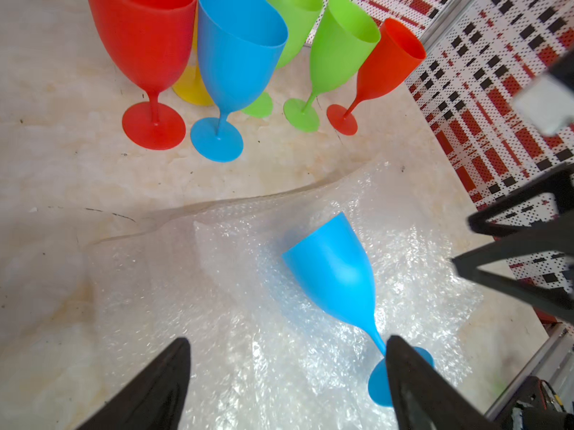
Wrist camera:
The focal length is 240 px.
sensor-to-spot at pixel (x=473, y=257) distance (cm):
17.7
less depth (the spot at pixel (x=395, y=22) vs the spot at pixel (x=365, y=268)):
spot at pixel (x=365, y=268)
nearer of the spot at pixel (x=276, y=396) and the spot at pixel (x=78, y=61):
spot at pixel (x=276, y=396)
